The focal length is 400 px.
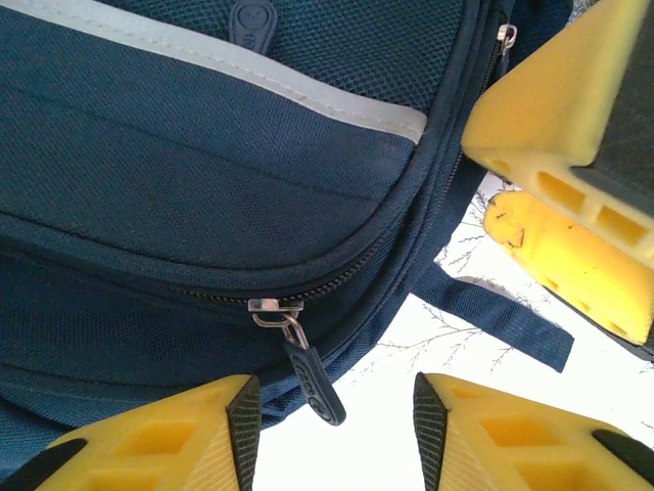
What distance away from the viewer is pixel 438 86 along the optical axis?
0.11m

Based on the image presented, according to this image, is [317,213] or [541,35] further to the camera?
[541,35]

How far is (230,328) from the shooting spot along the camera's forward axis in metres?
0.11

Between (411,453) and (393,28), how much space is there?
212 mm

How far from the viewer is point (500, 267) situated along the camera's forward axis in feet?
0.80

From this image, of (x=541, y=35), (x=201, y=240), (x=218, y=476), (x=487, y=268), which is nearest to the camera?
(x=218, y=476)

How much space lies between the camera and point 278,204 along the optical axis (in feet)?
0.32

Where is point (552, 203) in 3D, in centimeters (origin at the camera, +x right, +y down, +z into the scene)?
(4.4, -0.9, 7.9)

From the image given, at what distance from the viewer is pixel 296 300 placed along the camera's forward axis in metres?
0.10

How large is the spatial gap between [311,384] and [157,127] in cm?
7.7

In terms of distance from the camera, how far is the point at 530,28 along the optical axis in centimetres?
19.9

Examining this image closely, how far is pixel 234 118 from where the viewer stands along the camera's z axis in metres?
0.10

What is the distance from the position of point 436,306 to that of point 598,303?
0.360 feet

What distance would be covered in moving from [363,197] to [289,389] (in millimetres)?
70

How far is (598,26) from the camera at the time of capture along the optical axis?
0.07 meters

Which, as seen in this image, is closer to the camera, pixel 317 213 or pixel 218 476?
pixel 218 476

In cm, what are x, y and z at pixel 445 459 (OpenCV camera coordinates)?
(2.1, 3.9, 7.3)

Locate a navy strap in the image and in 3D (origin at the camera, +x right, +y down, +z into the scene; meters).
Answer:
(496, 317), at (0.099, 0.043, 0.237)
